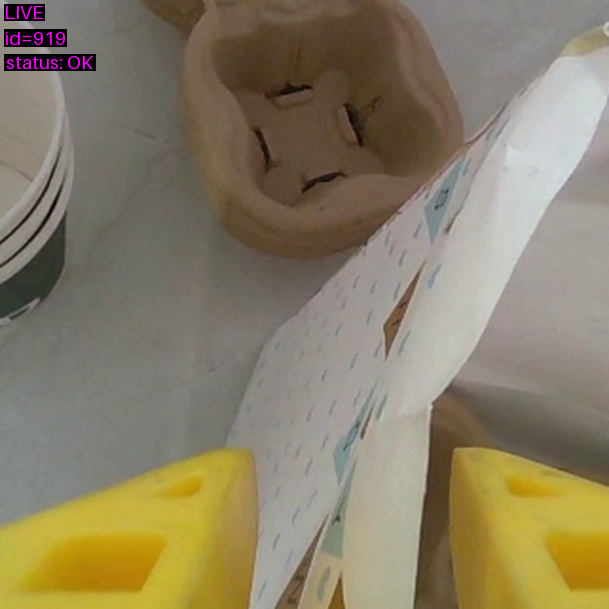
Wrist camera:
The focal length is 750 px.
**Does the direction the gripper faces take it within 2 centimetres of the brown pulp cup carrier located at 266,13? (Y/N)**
N

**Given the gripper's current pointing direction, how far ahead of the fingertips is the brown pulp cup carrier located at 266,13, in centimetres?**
The brown pulp cup carrier located at 266,13 is 23.9 centimetres ahead.

